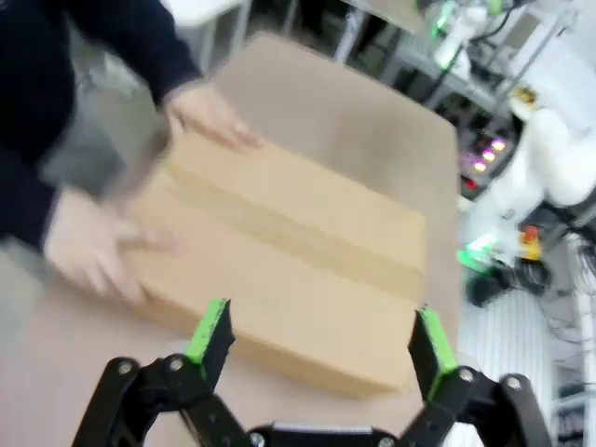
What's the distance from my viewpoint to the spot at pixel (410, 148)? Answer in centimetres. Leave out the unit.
70.1

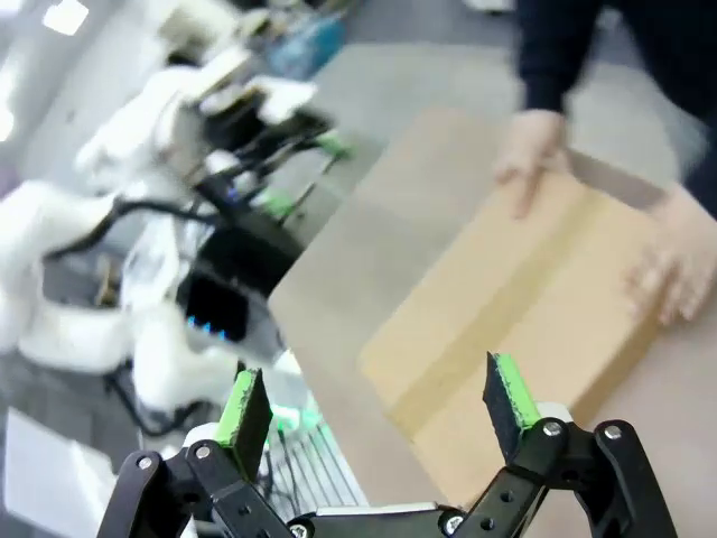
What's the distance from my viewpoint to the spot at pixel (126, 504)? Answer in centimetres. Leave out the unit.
7.4

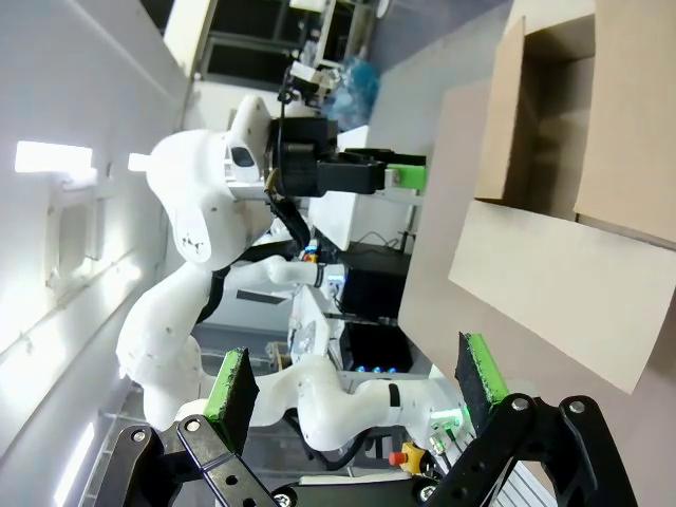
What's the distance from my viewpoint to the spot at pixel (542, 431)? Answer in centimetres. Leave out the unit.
9.2

